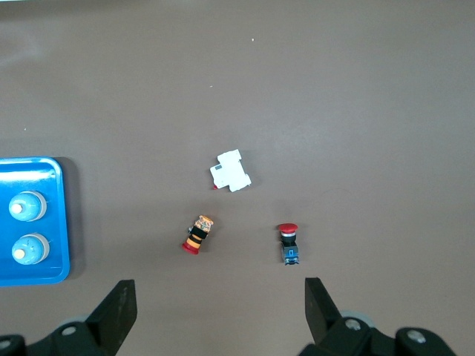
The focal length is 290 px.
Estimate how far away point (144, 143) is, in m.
0.599
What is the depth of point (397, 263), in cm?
60.8
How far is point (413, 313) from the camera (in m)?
0.614
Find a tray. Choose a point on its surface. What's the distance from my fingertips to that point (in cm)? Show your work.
Where the fingertips would meet: at (220, 283), depth ~ 16.4 cm
Tray: at (38, 174), depth ~ 60.3 cm
Forward = object depth - fingertip depth = 60.3 - 16.4 = 43.9 cm
Right of the fingertips ~ -41.3 cm
Down from the fingertips ~ -6.9 cm
Straight-line distance = sqrt(forward**2 + right**2 + down**2) = sqrt(43.9**2 + (-41.3)**2 + (-6.9)**2) = 60.7 cm
